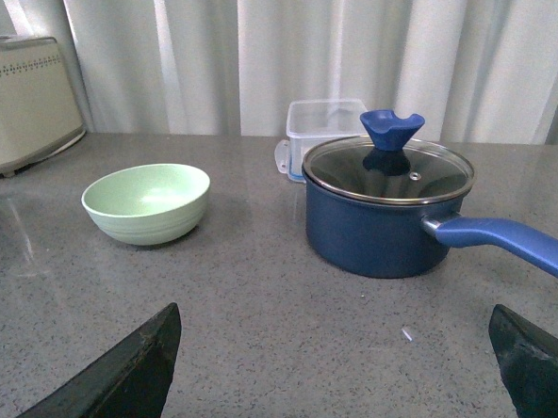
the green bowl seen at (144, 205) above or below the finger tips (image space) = Above
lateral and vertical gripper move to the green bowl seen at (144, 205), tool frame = 20.2 cm left, 14.1 cm down
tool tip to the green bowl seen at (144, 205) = 42.6 cm
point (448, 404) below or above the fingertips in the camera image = Below
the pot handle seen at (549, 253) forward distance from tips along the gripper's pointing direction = 12.7 cm
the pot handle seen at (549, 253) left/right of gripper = Right
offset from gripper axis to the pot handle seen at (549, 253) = 15.6 cm right, 6.6 cm down
